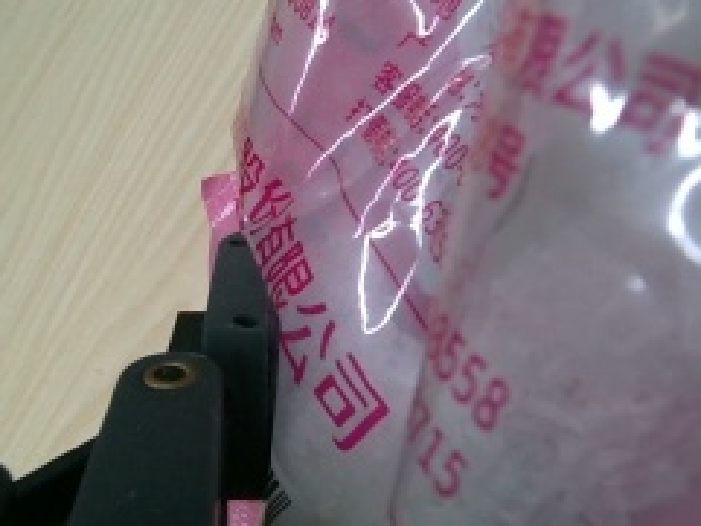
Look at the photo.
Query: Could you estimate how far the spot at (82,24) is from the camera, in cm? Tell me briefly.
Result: It's about 30.1 cm away.
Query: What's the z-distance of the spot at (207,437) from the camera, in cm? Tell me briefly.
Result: I'd say 6.1 cm.
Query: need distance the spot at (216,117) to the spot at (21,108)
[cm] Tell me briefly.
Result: Around 14.3 cm.
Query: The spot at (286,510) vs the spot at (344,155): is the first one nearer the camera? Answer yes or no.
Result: yes
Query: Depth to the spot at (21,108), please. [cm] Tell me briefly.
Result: I'd estimate 30.1 cm.
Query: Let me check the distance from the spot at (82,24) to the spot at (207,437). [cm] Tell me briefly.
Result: Somewhere around 29.9 cm.
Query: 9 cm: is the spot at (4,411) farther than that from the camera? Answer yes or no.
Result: yes
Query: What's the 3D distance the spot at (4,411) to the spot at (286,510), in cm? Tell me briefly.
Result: They're about 18.6 cm apart.
